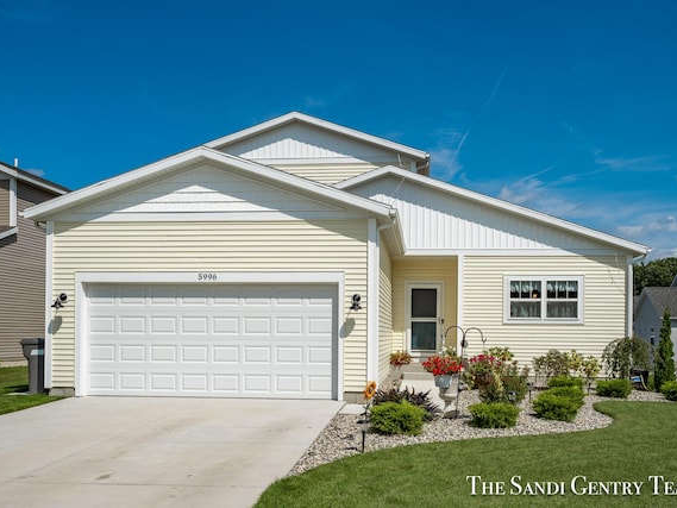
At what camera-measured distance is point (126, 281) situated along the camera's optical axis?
40.0 ft

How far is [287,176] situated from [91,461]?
6034 millimetres

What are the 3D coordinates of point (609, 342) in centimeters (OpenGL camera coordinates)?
(667, -216, -1596)

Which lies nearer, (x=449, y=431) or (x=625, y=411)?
(x=449, y=431)

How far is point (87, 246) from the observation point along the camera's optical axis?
12.3m

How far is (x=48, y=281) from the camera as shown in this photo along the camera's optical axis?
12.3 m

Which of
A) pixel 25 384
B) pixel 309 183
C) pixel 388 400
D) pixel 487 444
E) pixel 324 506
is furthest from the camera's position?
pixel 25 384

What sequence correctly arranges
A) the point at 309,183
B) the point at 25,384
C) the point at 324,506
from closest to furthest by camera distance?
the point at 324,506 → the point at 309,183 → the point at 25,384

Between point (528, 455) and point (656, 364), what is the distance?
10.1 m

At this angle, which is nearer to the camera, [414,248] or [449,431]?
[449,431]

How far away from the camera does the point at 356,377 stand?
1160cm

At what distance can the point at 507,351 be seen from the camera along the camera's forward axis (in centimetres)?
1594

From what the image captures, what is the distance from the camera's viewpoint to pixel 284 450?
25.6ft

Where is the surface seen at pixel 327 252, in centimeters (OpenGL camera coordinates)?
(-20, 2, -1188)

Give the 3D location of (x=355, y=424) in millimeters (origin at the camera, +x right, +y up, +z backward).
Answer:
(244, -2492, -9508)

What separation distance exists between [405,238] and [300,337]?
5.36 m

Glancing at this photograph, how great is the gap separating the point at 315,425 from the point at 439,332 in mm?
8323

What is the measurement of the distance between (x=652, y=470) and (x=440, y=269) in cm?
1065

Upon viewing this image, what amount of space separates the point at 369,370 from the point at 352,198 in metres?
3.08

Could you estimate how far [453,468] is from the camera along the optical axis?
6.83m

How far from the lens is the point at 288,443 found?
8.19 meters

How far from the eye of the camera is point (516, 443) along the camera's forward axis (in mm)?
8205

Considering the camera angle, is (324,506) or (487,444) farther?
(487,444)
